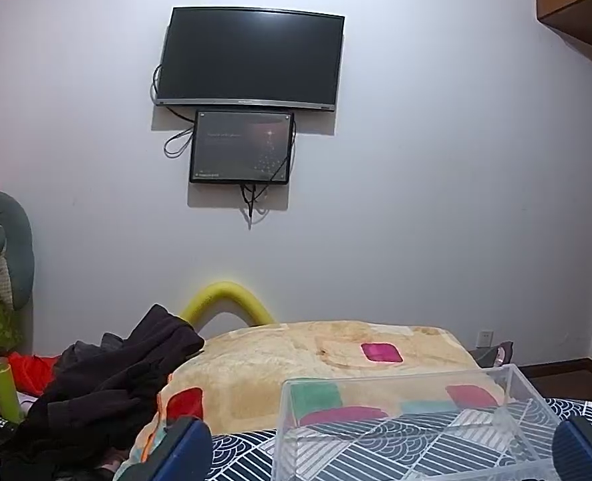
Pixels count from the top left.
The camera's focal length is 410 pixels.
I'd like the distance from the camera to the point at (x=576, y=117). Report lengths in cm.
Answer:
Around 183.0 centimeters
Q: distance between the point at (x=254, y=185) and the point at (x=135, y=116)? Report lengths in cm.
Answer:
Around 60.2 centimeters
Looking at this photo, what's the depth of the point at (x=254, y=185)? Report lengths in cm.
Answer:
Around 168.0 centimeters
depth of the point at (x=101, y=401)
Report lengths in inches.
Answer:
Around 28.8 inches
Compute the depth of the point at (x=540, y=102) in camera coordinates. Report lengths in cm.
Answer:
Around 179.5 centimeters
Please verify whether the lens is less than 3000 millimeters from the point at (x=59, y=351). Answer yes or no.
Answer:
Yes
